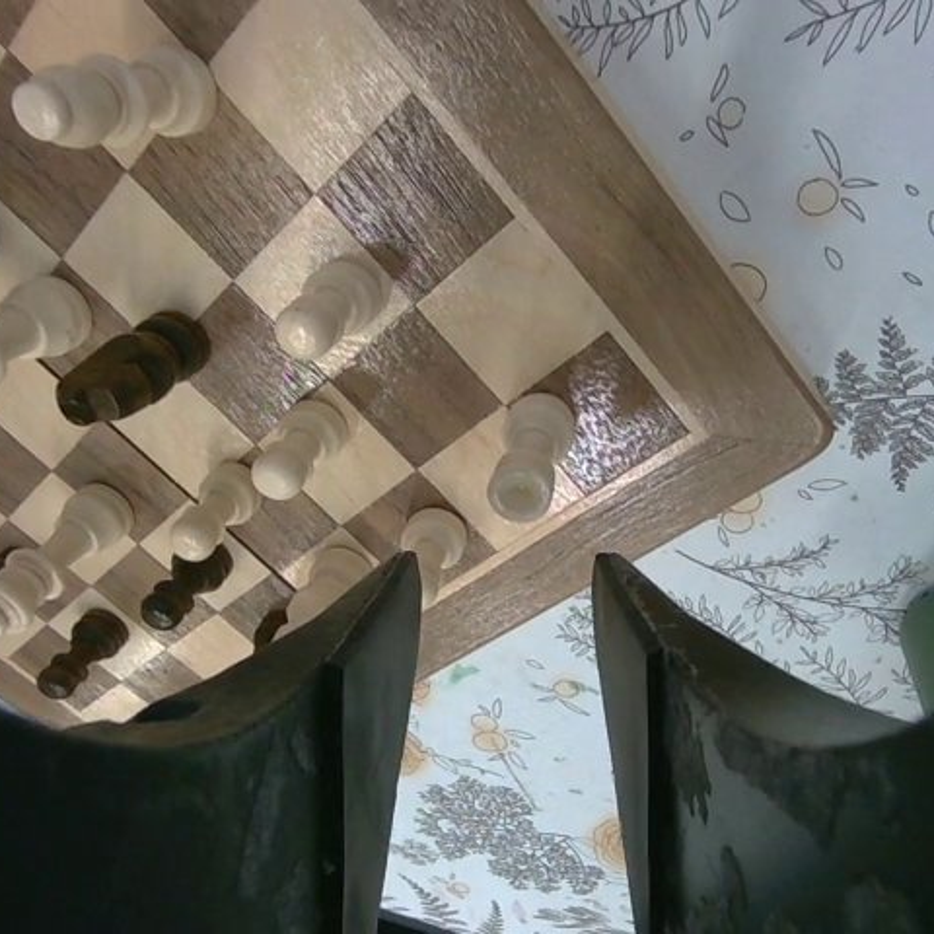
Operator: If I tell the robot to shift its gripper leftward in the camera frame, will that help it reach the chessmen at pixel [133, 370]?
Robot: yes
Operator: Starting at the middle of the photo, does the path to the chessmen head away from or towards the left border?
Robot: towards
